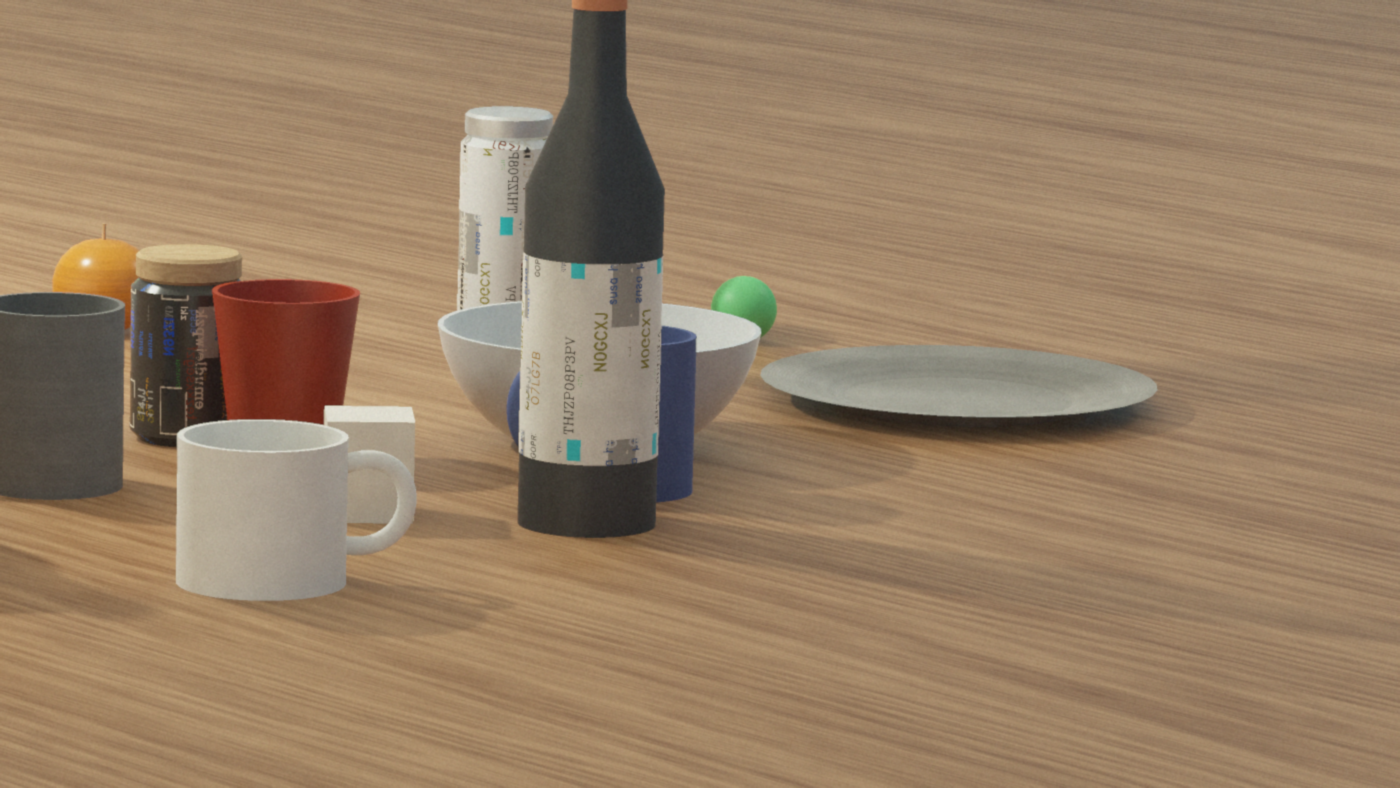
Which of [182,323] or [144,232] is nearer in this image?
[182,323]

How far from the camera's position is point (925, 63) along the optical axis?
5220 millimetres

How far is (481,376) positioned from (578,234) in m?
0.240

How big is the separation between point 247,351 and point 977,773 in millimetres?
769

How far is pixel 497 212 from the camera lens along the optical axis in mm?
3710

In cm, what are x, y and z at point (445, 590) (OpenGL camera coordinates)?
(-13.2, -10.2, -301.3)

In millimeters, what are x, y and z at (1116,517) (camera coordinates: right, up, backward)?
(232, -69, -3247)

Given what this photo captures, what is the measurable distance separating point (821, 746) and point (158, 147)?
195.2 centimetres

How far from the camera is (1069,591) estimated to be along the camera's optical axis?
3.053 meters

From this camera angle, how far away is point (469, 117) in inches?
146.32

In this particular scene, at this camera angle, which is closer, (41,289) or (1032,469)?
(1032,469)

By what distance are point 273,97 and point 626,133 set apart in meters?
1.770

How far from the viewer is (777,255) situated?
4.123m

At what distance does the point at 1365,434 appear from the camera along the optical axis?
3.514m

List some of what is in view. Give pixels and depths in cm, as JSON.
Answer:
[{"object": "bottle", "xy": [592, 303], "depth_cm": 312.9}, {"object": "jar", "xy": [177, 339], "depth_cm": 335.1}]

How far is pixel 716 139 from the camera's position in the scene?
469.8 centimetres

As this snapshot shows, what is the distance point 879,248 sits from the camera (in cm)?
416.8
